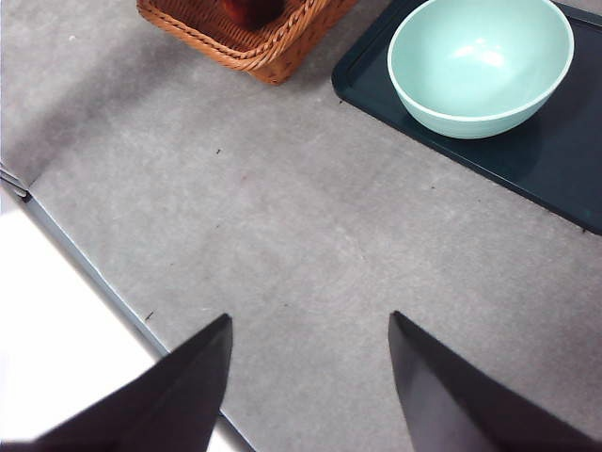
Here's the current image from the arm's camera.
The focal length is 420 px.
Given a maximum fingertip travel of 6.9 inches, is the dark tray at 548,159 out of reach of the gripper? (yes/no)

yes

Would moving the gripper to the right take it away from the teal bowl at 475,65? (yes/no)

no

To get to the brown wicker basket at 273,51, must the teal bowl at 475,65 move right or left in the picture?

left

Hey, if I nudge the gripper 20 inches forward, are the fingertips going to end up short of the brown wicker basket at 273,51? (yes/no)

no

